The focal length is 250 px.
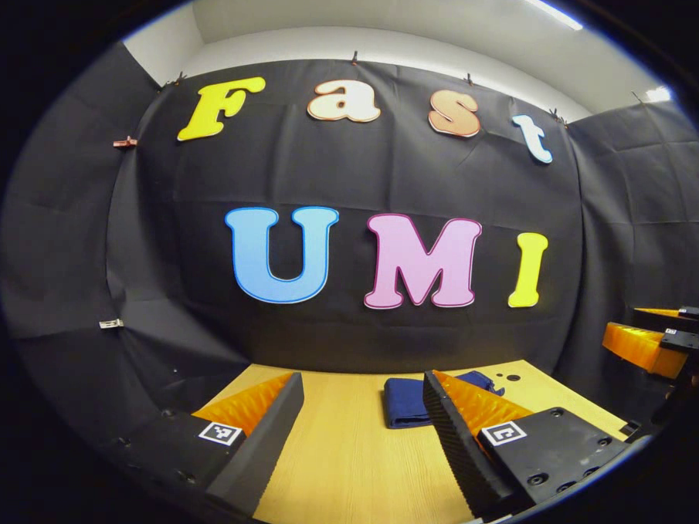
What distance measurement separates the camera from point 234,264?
26.53 inches

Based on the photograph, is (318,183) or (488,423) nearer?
(488,423)

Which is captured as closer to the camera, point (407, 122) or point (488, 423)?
point (488, 423)

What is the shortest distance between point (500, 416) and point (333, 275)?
2.059 ft

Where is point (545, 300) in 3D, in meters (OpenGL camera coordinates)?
(0.724, -0.163, -0.694)

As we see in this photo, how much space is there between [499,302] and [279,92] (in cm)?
110.2

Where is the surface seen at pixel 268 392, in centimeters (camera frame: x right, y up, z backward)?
(-4.5, -8.0, -11.2)

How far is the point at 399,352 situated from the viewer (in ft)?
2.400

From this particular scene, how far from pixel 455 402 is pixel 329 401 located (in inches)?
25.33

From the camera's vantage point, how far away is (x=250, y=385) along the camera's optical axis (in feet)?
2.110

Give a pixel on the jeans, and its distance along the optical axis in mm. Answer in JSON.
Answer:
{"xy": [404, 401], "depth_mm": 567}

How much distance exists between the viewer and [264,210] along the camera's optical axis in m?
0.659

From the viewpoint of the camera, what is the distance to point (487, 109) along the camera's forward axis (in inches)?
25.93

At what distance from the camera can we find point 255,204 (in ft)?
2.161

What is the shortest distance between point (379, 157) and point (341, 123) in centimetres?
17.8

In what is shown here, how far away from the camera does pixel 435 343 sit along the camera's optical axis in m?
0.721

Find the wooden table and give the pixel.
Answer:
[350, 474]

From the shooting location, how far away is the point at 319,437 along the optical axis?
43.6cm
